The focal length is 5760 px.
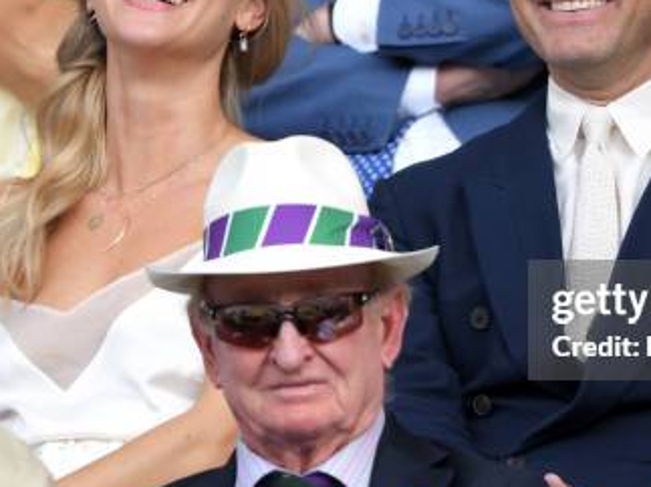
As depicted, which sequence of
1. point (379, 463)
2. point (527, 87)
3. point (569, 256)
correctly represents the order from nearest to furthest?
1. point (379, 463)
2. point (569, 256)
3. point (527, 87)

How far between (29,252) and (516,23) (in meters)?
1.09

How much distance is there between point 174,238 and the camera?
10600 mm

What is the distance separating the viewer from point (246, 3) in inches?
435

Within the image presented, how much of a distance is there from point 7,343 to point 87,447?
36cm

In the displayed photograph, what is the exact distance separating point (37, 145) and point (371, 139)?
751 mm

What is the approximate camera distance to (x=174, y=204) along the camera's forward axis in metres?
10.7

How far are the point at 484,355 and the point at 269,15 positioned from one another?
4.46ft

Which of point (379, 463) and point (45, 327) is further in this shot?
point (45, 327)

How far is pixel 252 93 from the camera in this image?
39.5ft

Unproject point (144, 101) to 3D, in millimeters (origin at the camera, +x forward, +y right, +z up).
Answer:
(10957, -345, 270)

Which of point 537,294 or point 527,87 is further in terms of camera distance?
point 527,87

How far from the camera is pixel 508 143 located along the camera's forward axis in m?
10.4

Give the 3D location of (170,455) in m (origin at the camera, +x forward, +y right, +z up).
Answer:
(9.93, -0.27, -0.37)

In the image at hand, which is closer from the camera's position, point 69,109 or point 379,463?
point 379,463

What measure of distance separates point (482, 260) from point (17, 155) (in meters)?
2.49

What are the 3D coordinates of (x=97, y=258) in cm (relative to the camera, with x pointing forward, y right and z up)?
(1072, -42, -3)

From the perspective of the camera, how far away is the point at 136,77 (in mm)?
10957

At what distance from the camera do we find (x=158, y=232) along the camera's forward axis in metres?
10.7

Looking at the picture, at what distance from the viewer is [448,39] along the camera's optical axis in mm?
11665

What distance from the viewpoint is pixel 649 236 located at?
32.4ft

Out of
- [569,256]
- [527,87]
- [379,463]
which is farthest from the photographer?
[527,87]

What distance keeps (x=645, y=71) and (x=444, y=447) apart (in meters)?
1.92
